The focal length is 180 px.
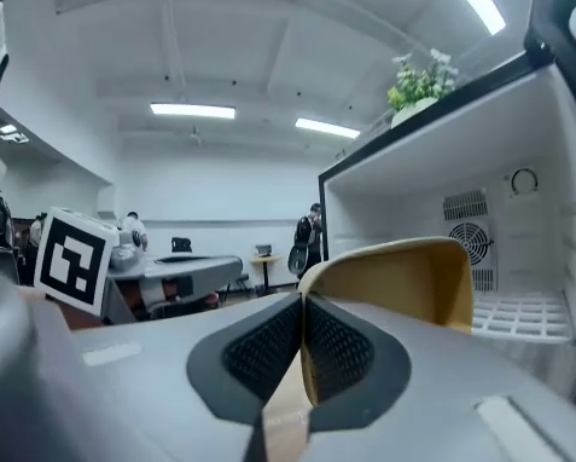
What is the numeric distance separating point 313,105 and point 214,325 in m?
3.638

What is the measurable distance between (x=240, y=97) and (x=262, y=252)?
2.814m

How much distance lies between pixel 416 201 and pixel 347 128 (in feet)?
9.552

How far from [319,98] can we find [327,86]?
1.008ft

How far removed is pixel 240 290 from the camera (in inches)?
138.22

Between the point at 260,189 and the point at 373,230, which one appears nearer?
the point at 373,230

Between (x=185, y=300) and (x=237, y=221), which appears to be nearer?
(x=185, y=300)

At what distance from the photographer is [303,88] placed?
245.2 cm

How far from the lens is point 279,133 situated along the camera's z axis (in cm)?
346.5

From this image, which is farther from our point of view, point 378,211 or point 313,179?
point 313,179

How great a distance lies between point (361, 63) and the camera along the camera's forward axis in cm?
184.9

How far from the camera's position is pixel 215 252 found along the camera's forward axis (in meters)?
3.461

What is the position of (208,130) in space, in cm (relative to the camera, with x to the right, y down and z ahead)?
(-158.8, -190.3, 309.9)

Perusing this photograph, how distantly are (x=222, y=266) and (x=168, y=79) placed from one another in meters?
3.410

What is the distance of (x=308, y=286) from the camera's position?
11.5 centimetres

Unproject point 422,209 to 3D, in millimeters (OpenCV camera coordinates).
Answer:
(304, -42, 349)

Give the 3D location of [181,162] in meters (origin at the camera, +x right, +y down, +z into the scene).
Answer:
(-2.149, -1.301, 3.255)

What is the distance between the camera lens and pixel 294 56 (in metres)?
1.846

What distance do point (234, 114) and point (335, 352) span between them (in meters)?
2.860

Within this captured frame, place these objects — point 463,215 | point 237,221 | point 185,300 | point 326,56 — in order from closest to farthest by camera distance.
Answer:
point 185,300 < point 463,215 < point 326,56 < point 237,221

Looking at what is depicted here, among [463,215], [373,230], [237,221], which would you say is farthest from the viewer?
[237,221]

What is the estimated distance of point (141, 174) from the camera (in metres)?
3.030

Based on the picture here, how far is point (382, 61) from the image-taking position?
1.737 metres
